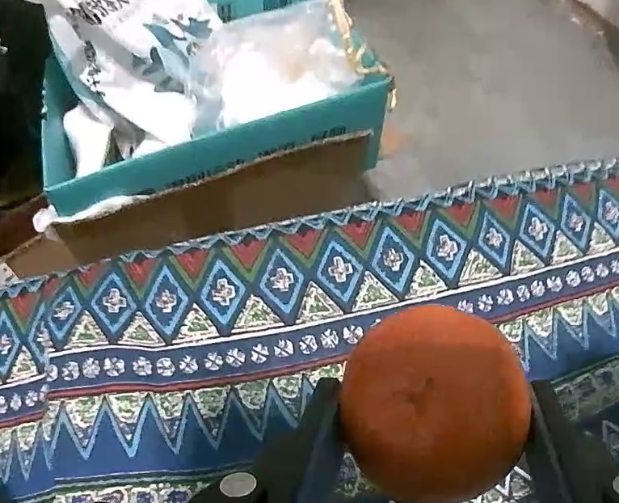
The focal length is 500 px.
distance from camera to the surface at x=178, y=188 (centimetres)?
44.6 centimetres
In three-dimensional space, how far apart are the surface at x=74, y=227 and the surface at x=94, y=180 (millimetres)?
59 millimetres
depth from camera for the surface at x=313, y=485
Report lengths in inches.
3.1 inches
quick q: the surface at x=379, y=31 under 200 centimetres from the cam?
yes
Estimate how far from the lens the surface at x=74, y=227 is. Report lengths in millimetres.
437 millimetres
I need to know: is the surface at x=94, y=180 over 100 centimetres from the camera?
no
